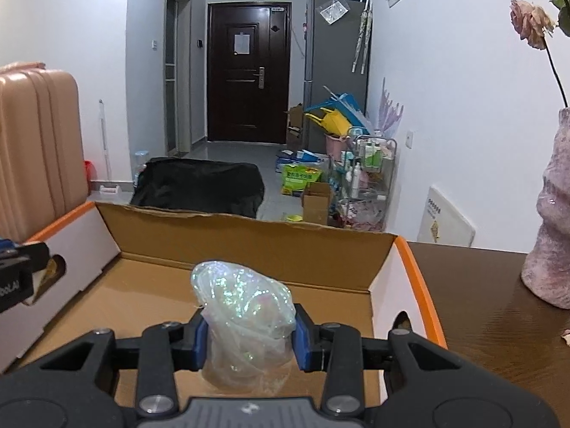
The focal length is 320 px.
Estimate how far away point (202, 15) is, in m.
3.645
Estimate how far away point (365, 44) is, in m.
2.258
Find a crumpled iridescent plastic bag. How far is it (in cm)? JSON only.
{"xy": [247, 312], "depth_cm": 11.8}
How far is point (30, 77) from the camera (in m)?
0.283
